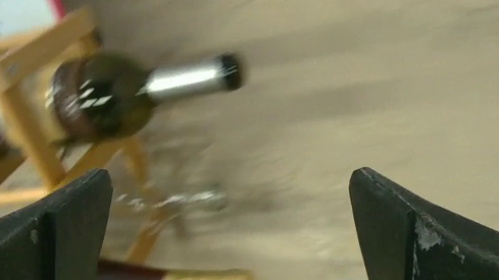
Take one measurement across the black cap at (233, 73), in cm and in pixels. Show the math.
Real size: about 2.6 cm
Edges: (228, 53), (237, 88)
Size in pixels = sqrt((237 - 228)^2 + (88 - 53)^2) = 36 px
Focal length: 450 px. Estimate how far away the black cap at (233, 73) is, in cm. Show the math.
Depth = focal length * real size / size in pixels = 450 * 2.6 / 36 = 32.5 cm
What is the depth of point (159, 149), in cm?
51.4
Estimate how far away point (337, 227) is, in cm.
41.7
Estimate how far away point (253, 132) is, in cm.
47.4
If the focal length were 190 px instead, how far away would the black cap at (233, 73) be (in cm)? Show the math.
Depth = focal length * real size / size in pixels = 190 * 2.6 / 36 = 13.7 cm
